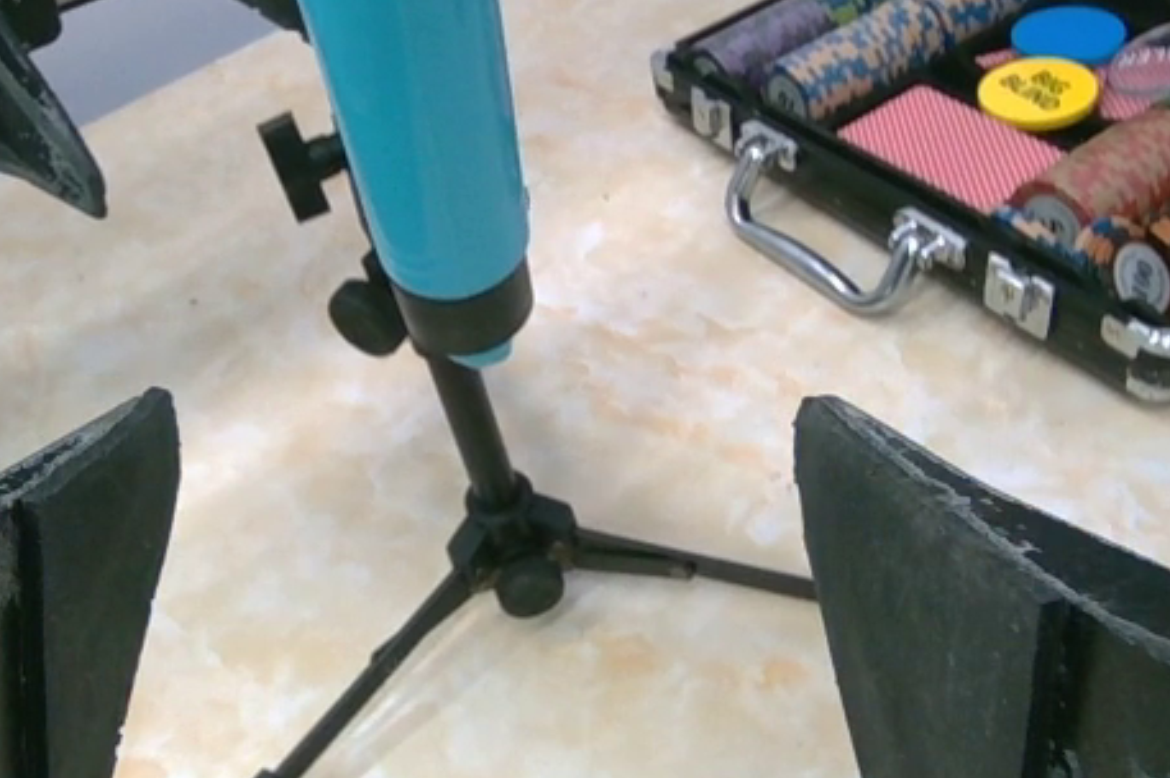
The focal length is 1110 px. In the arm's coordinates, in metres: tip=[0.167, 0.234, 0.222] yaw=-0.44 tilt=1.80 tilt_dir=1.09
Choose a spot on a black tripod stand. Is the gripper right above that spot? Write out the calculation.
Black tripod stand: at (518, 546)
Where the gripper would land: below the picture
Error right in the picture ≈ -0.031 m
Error up in the picture ≈ 0.126 m
Picture right, in the arm's axes = (cos(yaw), sin(yaw)) = (cos(-0.44), sin(-0.44)) = (0.905, -0.426)
Picture up, in the arm's axes = (-sin(yaw), cos(yaw)) = (0.426, 0.905)
Move = error right × picture right + error up × picture up = -0.031 × (0.905, -0.426) + 0.126 × (0.426, 0.905) = (0.026, 0.127) m
New position = tip + move = (0.167, 0.234) + (0.026, 0.127) = (0.193, 0.361) m
Distance to move = √(0.026² + 0.127²) = 0.130 m
Lined up (within 0.02 m)? 0.130 ≥ 0.02, so no
